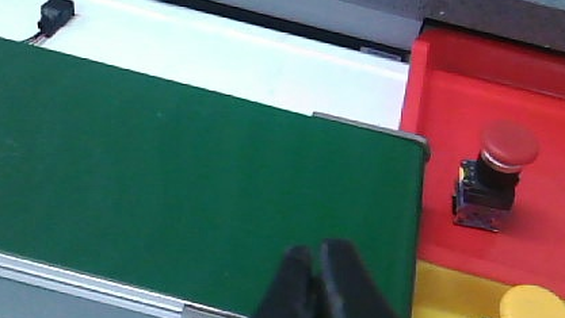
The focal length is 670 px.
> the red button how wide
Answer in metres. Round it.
0.04 m
